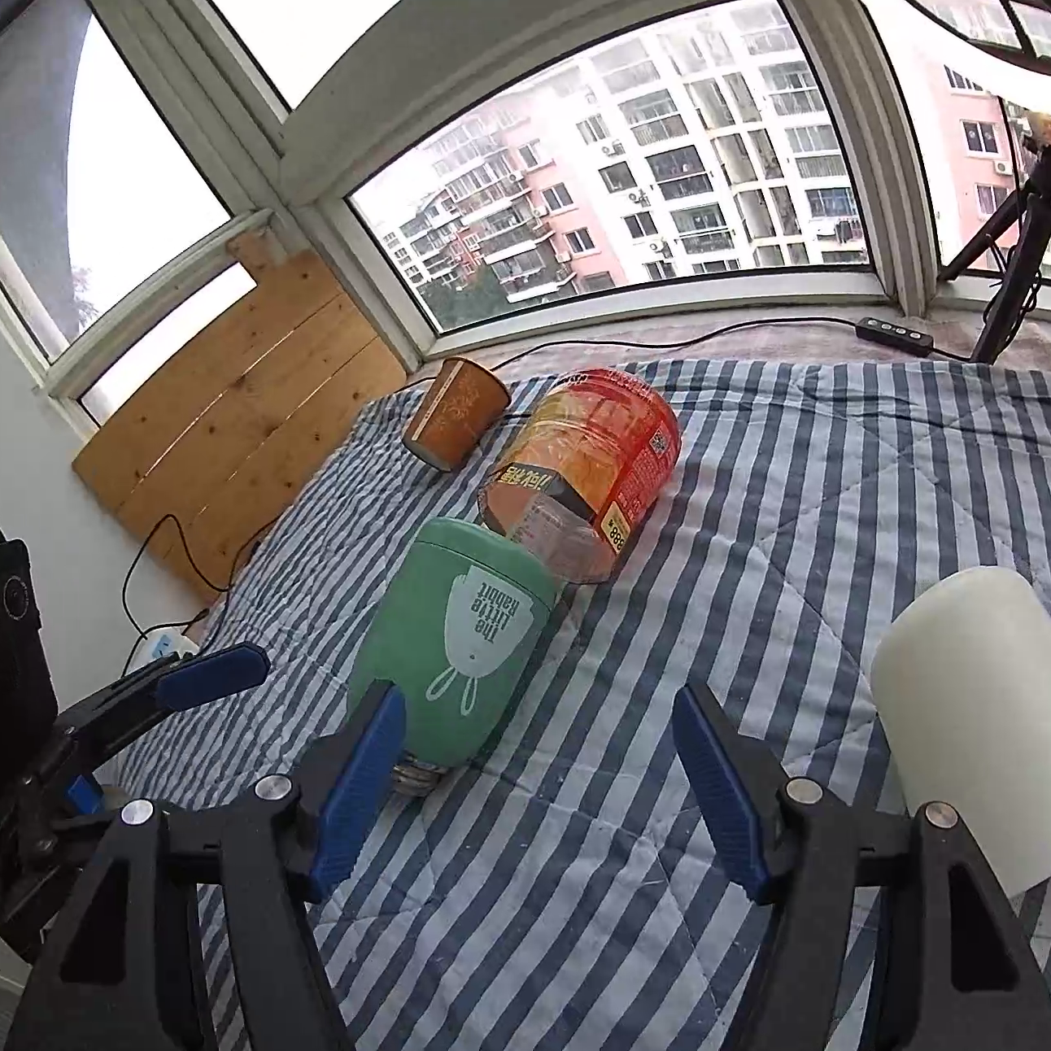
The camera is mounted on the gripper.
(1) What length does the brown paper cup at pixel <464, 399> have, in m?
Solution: 0.092 m.
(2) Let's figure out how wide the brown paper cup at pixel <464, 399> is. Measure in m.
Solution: 0.057 m.
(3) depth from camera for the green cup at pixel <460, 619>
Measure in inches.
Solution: 7.4 in.
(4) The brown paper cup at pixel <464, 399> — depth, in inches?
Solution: 15.6 in.
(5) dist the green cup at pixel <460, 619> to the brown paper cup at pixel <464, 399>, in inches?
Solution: 10.2 in.
